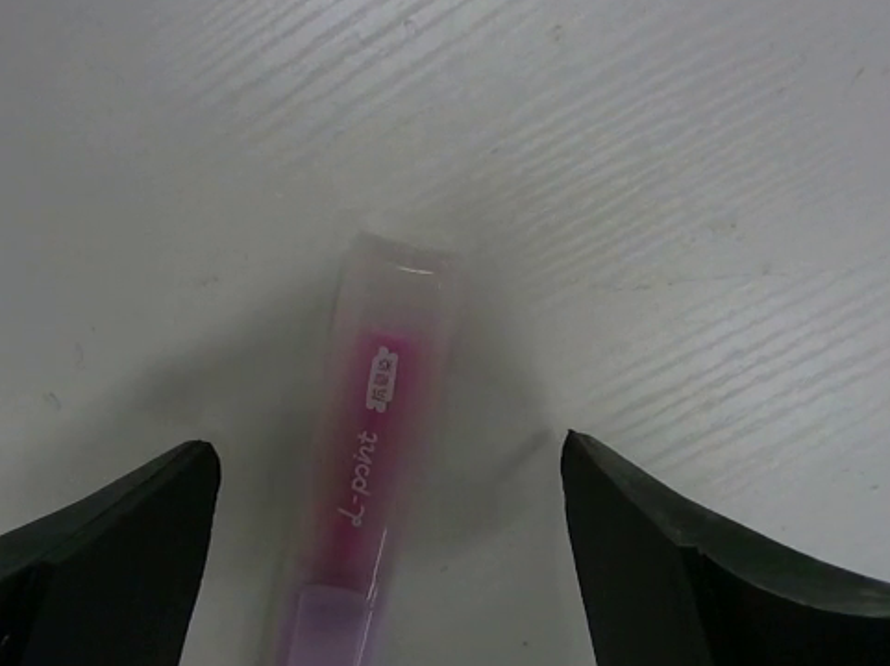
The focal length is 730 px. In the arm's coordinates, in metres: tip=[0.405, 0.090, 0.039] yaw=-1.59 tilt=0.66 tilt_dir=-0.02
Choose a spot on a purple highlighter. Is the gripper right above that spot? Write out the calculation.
Purple highlighter: pixel (365, 520)
Going straight down, the gripper lands at: (388, 452)
Offset right in the picture ≈ -0.005 m
Offset up in the picture ≈ -0.015 m
Picture right, in the arm's axes = (cos(yaw), sin(yaw)) = (cos(-1.59), sin(-1.59)) = (-0.019, -1.000)
Picture up, in the arm's axes = (-sin(yaw), cos(yaw)) = (1.000, -0.019)
Move = offset right * picture right + offset up * picture up = -0.005 * (-0.019, -1.000) + (-0.015) * (1.000, -0.019) = (-0.015, 0.005) m
Goal = tip + move = (0.405, 0.090) + (-0.015, 0.005) = (0.390, 0.095) m
Length of the move = sqrt((-0.015)^2 + 0.005^2) = 0.016 m
Lined up (within 0.02 m)? 0.016 < 0.02, so yes
